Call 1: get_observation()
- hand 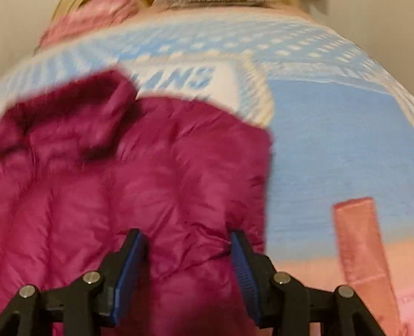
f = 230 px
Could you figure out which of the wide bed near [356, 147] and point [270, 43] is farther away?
point [270, 43]
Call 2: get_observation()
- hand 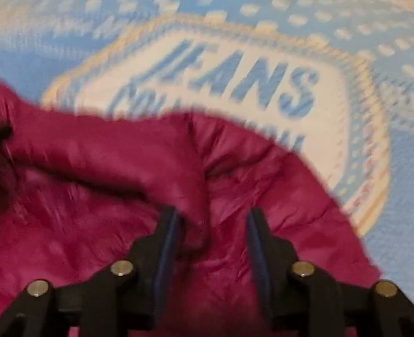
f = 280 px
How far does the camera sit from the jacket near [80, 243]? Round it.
15 cm
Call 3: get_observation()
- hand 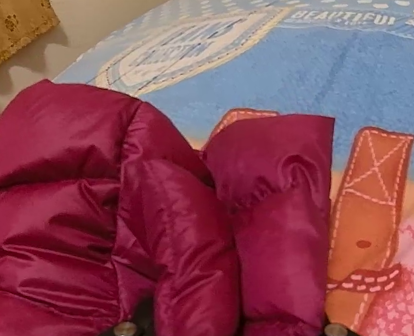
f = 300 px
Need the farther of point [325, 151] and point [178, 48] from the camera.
point [178, 48]
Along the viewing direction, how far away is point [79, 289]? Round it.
9 cm
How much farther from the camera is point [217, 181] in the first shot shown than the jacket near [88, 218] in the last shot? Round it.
4 cm
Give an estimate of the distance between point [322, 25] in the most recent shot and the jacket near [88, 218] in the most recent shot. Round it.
41 cm
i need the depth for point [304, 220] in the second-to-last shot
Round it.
16 cm
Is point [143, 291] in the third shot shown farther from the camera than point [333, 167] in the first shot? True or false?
false
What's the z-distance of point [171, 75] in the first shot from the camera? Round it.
34 cm
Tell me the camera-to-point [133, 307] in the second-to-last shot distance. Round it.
7 cm
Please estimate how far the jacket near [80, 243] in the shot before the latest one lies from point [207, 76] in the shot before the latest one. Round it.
20 cm
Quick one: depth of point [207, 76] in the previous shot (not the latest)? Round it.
27 cm
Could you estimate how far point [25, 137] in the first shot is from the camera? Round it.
22 cm
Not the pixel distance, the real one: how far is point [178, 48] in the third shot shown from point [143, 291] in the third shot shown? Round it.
45 cm
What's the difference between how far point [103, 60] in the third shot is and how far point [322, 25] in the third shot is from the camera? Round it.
22 cm
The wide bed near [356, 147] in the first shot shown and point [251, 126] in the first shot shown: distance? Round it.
13 cm
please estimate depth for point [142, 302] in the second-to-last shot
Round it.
7 cm
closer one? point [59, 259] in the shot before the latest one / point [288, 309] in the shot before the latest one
point [288, 309] in the shot before the latest one
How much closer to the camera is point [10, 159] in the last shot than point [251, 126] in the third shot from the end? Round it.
8 cm
